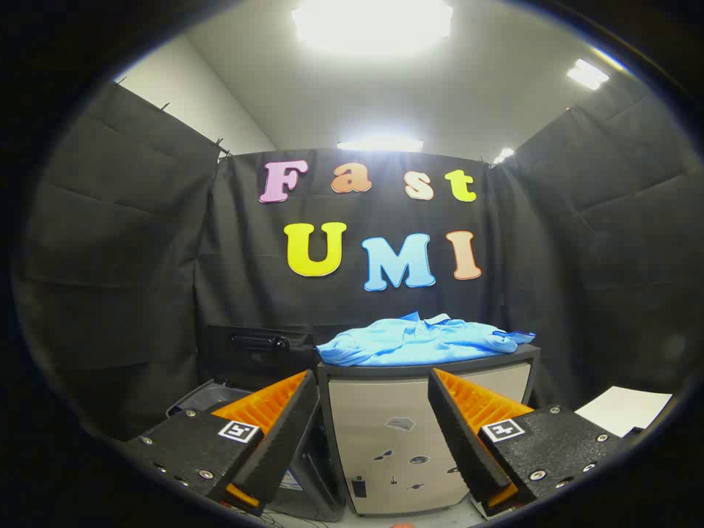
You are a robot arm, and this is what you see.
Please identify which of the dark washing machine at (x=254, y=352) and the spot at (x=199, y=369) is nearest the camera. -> The dark washing machine at (x=254, y=352).
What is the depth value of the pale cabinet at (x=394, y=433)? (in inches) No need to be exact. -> 12 in.
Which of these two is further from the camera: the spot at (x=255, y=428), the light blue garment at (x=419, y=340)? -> Looks like the light blue garment at (x=419, y=340).
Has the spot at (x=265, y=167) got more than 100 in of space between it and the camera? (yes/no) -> no
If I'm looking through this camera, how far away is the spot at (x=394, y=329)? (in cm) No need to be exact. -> 49 cm from the camera.
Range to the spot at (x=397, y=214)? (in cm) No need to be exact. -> It's about 122 cm away.
